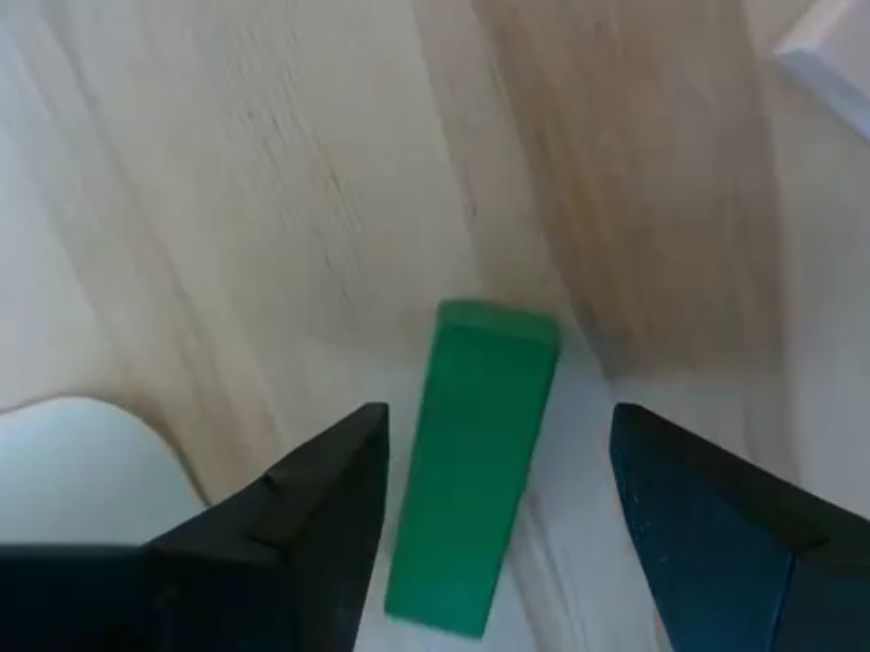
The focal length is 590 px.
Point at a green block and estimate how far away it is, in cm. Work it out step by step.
Position in the image: (495, 343)
Opposite edges: (411, 456), (525, 479)
Size in the image = √((525 - 411)² + (479 - 456)²) = 116 px
Physical size ≈ 2.3 cm
Depth = focal length · physical size / size in the image = 590 · 2.3 / 116 = 11.7 cm
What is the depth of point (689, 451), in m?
0.084
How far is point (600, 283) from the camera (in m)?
0.117
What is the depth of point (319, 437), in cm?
8.8
